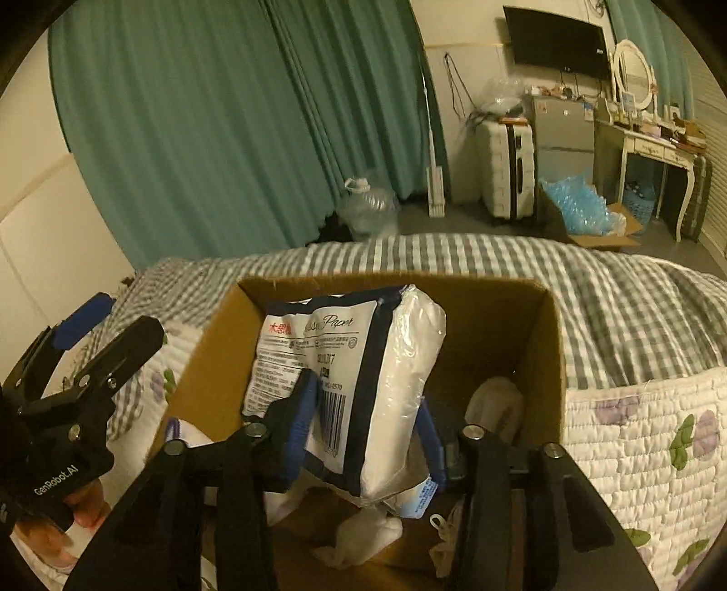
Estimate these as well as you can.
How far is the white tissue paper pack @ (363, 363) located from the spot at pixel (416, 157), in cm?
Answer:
197.1 cm.
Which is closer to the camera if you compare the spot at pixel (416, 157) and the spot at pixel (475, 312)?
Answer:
The spot at pixel (475, 312).
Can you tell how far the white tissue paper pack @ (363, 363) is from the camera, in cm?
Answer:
9.3 cm.
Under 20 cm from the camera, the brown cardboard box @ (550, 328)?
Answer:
Yes.
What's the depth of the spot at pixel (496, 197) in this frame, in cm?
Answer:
136.3 cm.
